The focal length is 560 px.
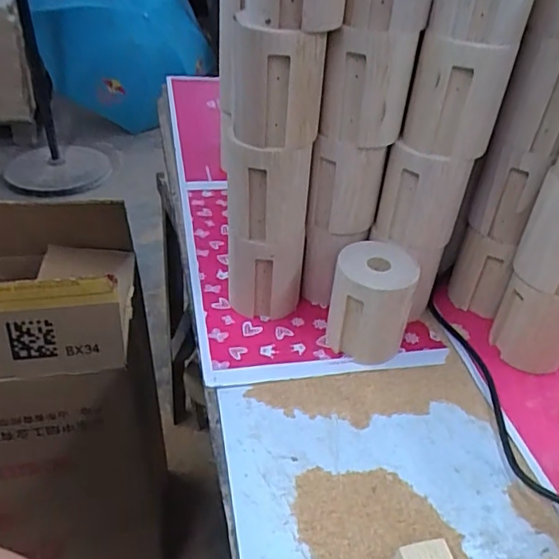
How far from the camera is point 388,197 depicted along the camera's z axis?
1.853 ft

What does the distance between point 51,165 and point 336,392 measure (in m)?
2.03

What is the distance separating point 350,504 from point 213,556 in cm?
73.3

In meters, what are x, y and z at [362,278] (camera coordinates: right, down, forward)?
(0.078, -0.001, 0.530)

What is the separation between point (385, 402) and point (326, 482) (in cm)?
10.8

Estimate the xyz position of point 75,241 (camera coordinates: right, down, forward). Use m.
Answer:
(-0.310, -0.058, 0.865)

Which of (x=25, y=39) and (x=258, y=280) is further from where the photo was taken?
(x=25, y=39)

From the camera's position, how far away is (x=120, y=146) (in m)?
2.67

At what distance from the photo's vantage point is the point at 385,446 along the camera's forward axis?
19.39 inches

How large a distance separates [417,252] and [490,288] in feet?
0.34

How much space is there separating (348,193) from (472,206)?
5.99 inches

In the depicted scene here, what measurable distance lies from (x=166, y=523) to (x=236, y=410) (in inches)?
28.77

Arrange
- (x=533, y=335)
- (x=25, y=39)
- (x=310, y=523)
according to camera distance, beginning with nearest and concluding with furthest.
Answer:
1. (x=310, y=523)
2. (x=533, y=335)
3. (x=25, y=39)

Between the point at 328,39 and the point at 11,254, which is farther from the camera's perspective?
the point at 11,254

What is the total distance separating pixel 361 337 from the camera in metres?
0.55

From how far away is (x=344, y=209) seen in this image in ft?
1.88

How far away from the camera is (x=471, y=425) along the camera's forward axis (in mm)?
520

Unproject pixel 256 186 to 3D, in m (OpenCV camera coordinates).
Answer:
(-0.022, -0.088, 0.538)

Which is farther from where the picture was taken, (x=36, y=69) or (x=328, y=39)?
(x=36, y=69)

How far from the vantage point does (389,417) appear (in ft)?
1.71

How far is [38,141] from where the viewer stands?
2.36 m

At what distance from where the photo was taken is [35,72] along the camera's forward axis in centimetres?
233.1

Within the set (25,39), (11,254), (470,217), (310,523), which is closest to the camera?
(310,523)
